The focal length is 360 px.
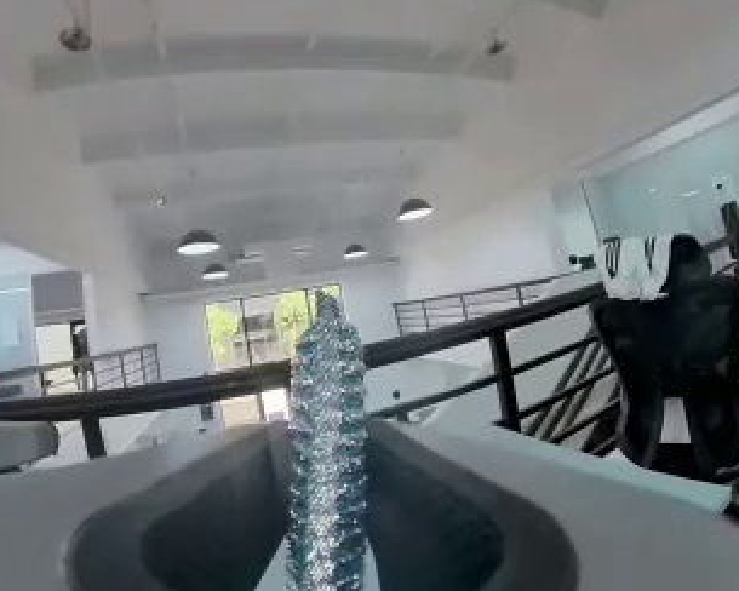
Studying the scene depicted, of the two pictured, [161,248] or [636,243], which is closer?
[636,243]

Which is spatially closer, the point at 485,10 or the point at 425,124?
the point at 485,10

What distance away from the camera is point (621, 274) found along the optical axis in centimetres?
102.8

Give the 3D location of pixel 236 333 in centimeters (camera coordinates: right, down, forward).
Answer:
(-260.6, 78.4, 695.4)

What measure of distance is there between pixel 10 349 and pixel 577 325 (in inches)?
277.69

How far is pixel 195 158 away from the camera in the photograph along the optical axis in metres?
4.265

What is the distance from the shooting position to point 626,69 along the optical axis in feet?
9.497

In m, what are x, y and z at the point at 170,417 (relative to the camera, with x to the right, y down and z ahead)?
(-3.284, 2.155, 5.599)

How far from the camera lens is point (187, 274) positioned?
20.461 feet

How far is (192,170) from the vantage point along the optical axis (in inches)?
177.68

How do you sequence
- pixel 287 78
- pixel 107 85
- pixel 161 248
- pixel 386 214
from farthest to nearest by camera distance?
1. pixel 386 214
2. pixel 161 248
3. pixel 287 78
4. pixel 107 85

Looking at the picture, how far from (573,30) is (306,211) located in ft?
16.586

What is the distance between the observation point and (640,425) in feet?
3.886

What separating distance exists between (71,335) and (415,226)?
6256mm

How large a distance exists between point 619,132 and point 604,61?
2.488 feet

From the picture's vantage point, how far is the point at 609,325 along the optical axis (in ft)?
3.943

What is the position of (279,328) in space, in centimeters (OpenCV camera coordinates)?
(-180.6, 68.9, 731.8)

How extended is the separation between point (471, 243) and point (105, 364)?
5.841 meters

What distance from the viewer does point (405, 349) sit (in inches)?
49.74

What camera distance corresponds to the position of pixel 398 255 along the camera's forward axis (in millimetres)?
7745

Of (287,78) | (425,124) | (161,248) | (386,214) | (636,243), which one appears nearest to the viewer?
(636,243)

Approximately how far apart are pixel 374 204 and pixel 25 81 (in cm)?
573.2

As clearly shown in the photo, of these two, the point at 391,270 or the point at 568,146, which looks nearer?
the point at 568,146
